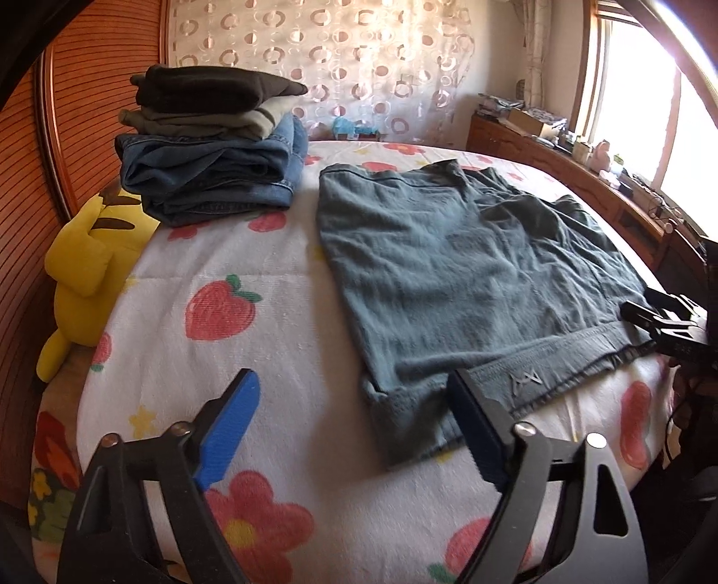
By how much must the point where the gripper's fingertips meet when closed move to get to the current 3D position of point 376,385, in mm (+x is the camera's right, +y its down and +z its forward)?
(11, 1, -8)

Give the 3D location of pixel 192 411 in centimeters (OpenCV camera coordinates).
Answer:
(-7.5, 5.0, 10.9)

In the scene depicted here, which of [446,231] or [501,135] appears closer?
[446,231]

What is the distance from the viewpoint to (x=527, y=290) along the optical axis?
0.177 m

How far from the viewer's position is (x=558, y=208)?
11.61 inches

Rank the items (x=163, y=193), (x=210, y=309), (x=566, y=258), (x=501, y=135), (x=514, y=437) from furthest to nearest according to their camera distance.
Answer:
1. (x=501, y=135)
2. (x=566, y=258)
3. (x=163, y=193)
4. (x=210, y=309)
5. (x=514, y=437)

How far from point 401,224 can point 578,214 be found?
29.9 cm

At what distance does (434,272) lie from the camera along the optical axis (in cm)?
17.5

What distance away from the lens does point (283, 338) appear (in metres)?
0.142

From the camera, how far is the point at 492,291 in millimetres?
169

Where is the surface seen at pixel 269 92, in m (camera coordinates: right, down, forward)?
(-0.066, -0.168, 0.166)

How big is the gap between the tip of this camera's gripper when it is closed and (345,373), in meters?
0.004

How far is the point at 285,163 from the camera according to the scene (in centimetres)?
20.2

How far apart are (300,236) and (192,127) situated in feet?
0.427

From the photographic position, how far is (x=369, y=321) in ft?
0.476

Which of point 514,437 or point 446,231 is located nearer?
point 514,437

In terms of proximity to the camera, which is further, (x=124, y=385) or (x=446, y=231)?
(x=446, y=231)

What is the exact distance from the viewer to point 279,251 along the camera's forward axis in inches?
7.44

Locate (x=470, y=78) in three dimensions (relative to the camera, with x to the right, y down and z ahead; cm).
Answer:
(91.3, -175.3, 148.6)

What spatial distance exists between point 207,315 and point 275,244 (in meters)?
0.074

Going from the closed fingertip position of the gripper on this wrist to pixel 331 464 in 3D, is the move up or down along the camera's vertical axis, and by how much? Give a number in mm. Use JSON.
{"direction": "down", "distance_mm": 31}

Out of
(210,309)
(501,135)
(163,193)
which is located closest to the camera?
(210,309)

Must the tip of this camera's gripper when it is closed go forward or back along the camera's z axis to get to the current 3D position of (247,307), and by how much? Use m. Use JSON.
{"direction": "forward", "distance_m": 0.023}

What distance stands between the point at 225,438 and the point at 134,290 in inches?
5.79

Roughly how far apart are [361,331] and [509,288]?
0.371 ft

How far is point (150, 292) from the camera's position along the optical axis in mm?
155

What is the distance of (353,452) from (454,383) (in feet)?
0.166
